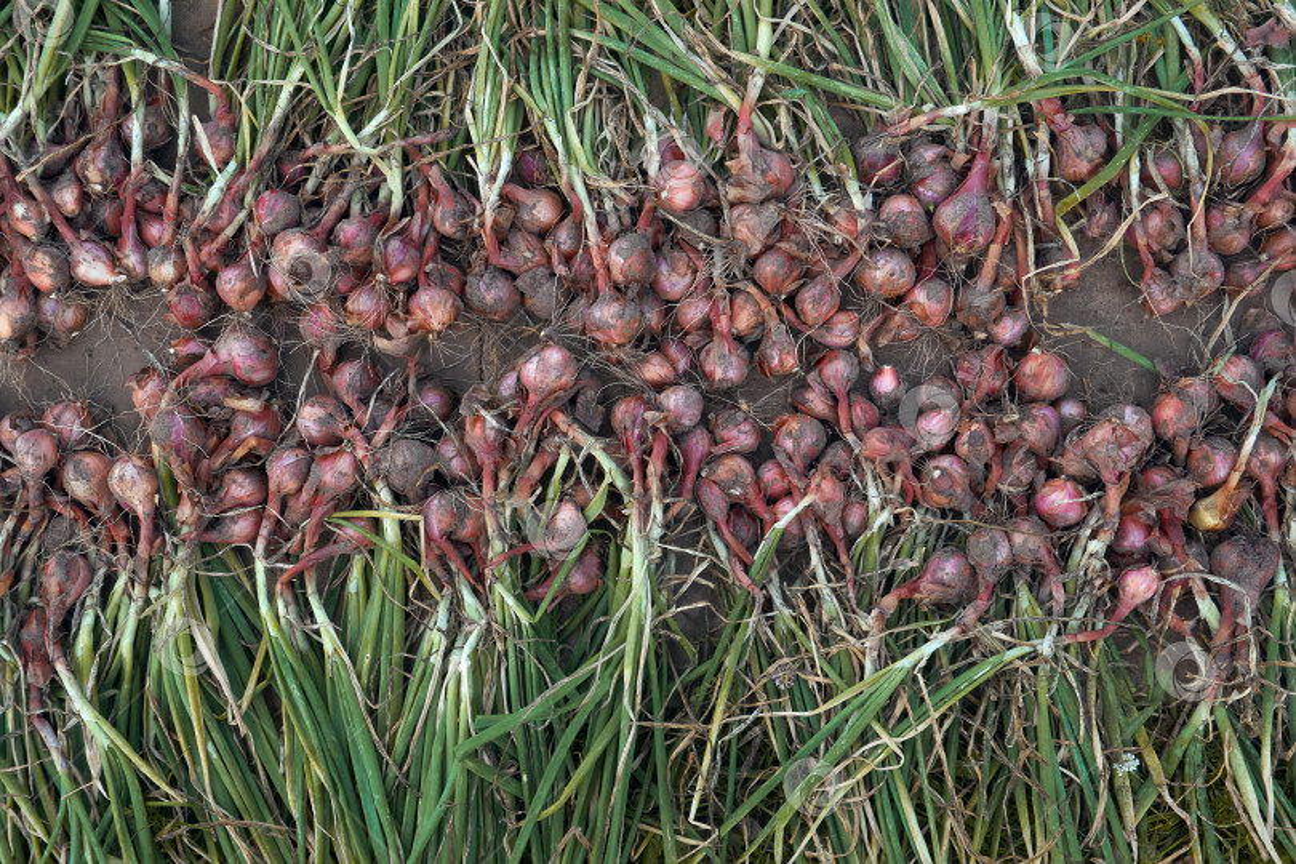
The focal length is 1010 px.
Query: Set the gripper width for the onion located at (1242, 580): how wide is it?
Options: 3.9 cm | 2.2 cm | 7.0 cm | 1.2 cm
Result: 3.9 cm
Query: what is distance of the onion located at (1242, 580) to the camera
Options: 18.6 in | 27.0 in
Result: 27.0 in
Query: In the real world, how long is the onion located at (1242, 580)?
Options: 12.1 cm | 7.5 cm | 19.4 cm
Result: 7.5 cm
